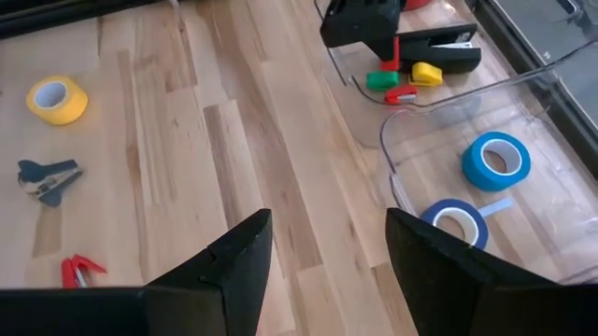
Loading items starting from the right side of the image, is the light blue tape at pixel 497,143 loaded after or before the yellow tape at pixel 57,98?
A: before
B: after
A: before
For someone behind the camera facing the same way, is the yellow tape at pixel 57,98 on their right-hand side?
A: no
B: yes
A: no
